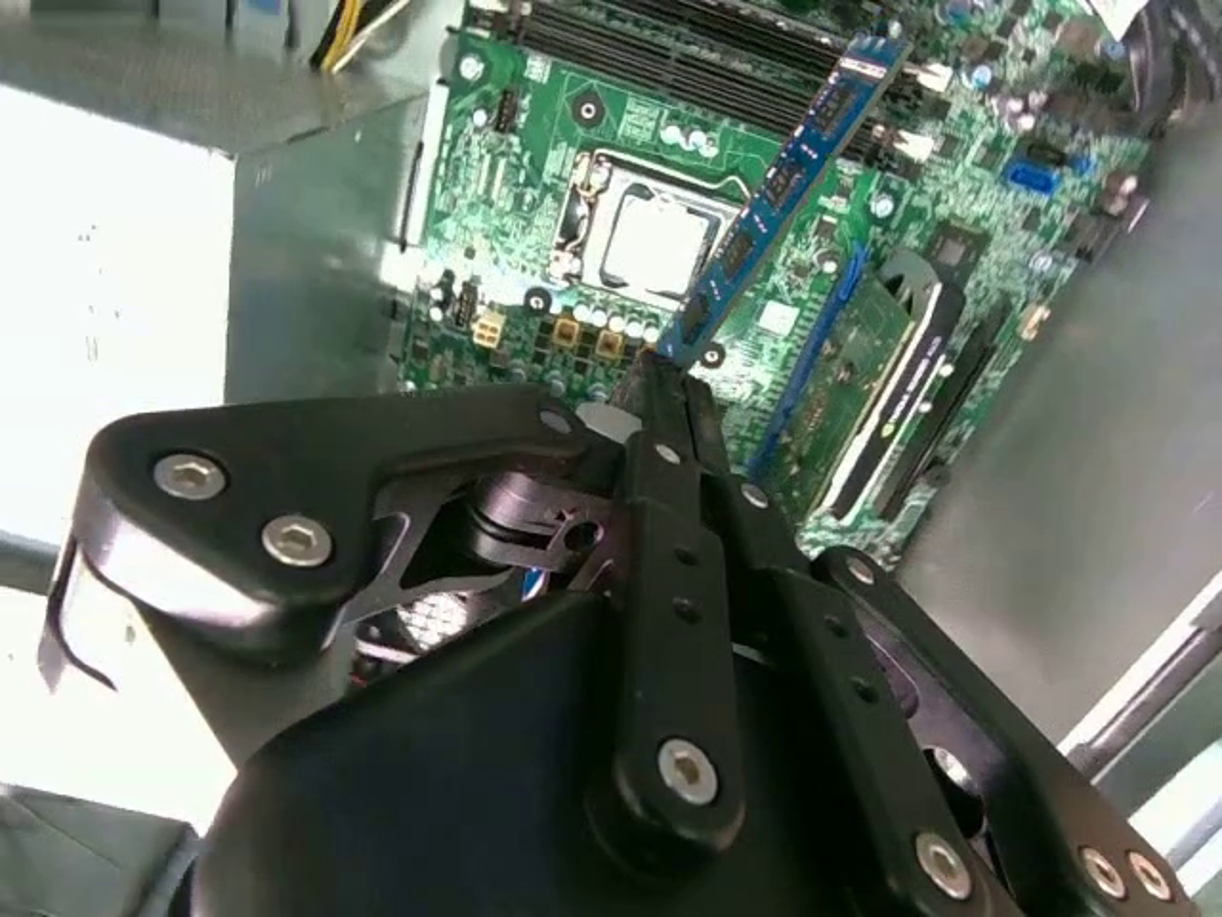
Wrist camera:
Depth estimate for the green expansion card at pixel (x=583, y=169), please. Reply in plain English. It's 277 mm away.
